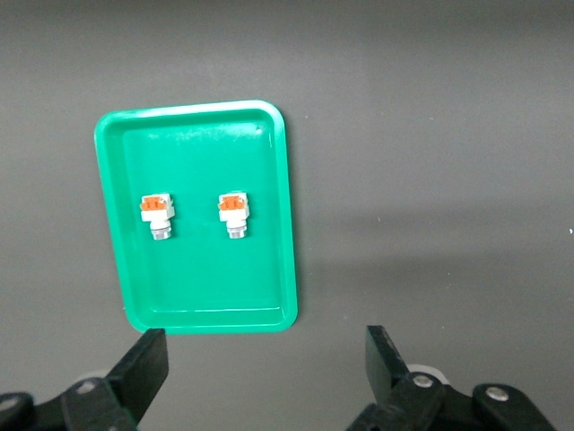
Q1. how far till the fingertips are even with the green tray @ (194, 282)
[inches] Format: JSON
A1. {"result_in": 14.6}

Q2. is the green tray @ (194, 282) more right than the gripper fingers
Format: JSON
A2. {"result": false}

